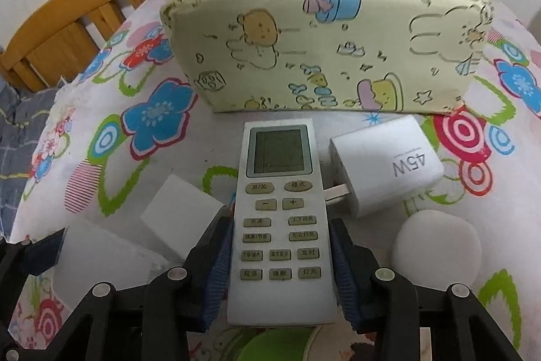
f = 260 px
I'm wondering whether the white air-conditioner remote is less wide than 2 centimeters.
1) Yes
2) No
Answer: 2) No
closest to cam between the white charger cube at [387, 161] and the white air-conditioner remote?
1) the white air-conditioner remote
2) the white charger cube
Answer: 1) the white air-conditioner remote
